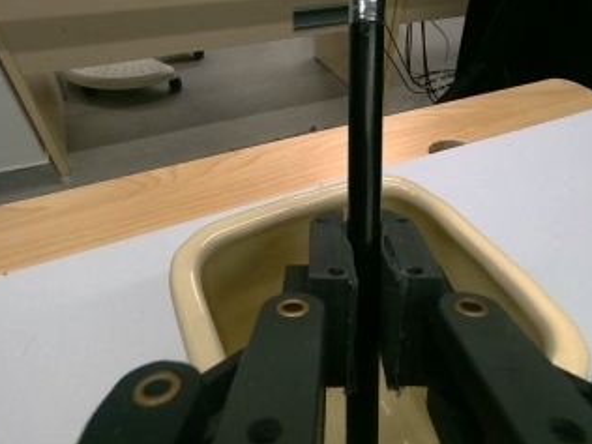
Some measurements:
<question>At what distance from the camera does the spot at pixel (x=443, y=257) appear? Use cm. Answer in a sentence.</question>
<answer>It's about 12.0 cm away.</answer>
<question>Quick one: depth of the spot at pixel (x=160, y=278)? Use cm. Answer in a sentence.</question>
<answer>I'd say 23.7 cm.</answer>
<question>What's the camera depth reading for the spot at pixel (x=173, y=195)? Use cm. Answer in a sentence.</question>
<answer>The camera is 32.2 cm from the spot at pixel (x=173, y=195).</answer>
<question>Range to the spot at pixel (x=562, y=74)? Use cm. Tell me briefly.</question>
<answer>Roughly 111.6 cm.</answer>
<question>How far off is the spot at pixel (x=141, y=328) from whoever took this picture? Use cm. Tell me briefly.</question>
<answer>Somewhere near 21.4 cm.</answer>
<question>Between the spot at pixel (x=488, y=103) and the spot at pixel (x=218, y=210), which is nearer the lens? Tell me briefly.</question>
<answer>Should be the spot at pixel (x=218, y=210).</answer>
